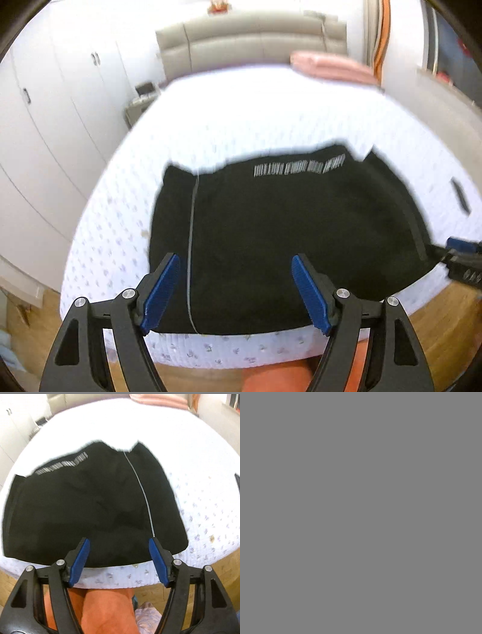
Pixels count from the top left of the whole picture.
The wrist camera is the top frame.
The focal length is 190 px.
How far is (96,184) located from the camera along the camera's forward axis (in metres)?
1.174

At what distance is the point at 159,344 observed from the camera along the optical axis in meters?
0.233

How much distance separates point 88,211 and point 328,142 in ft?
2.562

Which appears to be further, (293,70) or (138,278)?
(293,70)

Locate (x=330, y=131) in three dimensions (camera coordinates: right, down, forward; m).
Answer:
(0.320, -0.259, 0.550)

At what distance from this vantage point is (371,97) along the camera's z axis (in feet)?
2.702

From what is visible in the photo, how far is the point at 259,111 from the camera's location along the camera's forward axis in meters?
0.672

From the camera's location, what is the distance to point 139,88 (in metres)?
1.526

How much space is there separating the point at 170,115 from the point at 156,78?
136.9 centimetres

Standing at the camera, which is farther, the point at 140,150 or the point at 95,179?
the point at 95,179

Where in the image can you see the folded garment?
(286, 241)

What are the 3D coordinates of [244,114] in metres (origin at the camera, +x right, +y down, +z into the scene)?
(0.026, -0.353, 0.662)

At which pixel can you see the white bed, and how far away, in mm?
(241,114), 669 mm

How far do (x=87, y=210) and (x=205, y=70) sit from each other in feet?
5.145

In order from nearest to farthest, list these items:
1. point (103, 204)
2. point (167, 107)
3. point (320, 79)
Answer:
point (103, 204), point (167, 107), point (320, 79)

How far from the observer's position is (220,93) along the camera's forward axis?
883mm

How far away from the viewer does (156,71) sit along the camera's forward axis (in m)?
1.470

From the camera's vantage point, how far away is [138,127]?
0.748m

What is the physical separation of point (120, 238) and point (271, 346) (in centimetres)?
38.4
